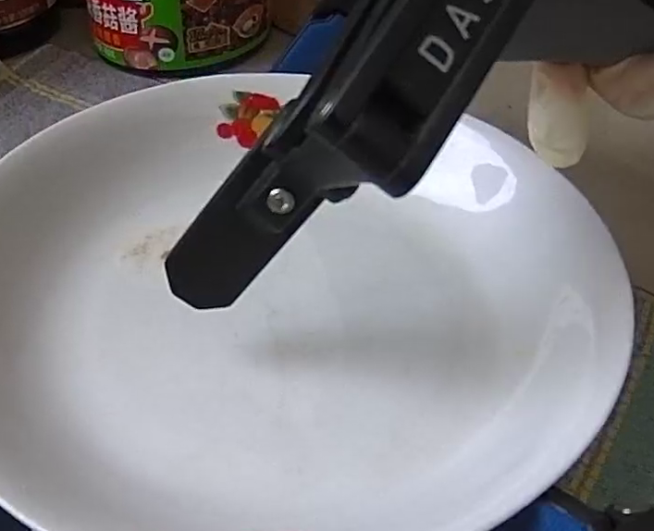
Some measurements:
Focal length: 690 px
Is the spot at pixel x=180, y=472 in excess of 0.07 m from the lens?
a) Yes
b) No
a
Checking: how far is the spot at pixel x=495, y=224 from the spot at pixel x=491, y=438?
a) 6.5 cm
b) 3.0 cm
a
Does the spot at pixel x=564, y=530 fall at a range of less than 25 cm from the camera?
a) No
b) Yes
b
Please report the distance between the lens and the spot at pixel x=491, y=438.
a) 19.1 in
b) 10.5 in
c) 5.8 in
c
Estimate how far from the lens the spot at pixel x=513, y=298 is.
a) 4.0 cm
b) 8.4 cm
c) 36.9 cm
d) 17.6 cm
d
